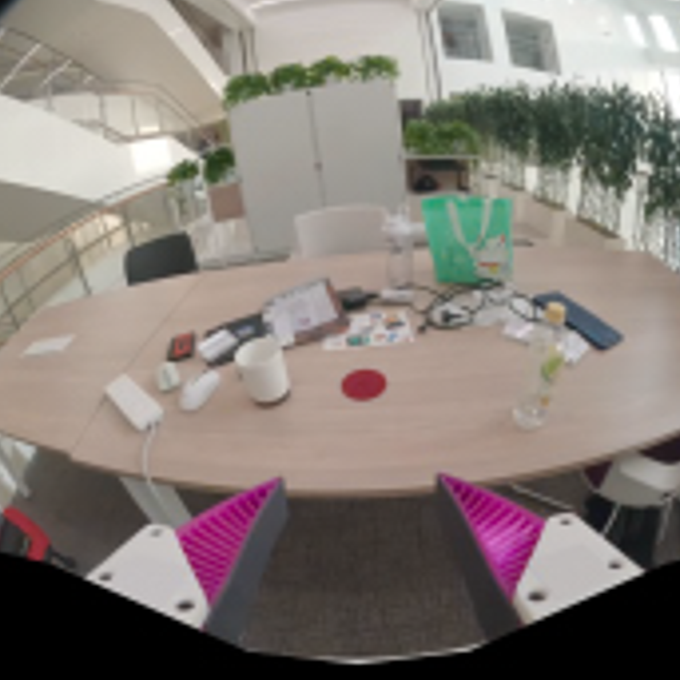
Range to the white cup at (264,371)? 0.614 metres
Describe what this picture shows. A wide-angle view from a gripper with pink-and-grey fingers shows a wooden table holding a white mug, a clear bottle, a green bag, cables and other small items, with plants and a tall cabinet behind it.
Could you check which is nearer to the camera, the large oval wooden table at (431,431) or the white cabinet at (320,157)? the large oval wooden table
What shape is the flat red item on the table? The flat red item is round.
What's the depth of the white box at (137,403) in this frame? 0.668 metres
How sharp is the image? Rather blurry and low resolution.
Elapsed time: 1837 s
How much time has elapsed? The elapsed time is 1837 seconds.
Is the spot at (538,379) less than 1.1 metres away from where the picture was taken? yes
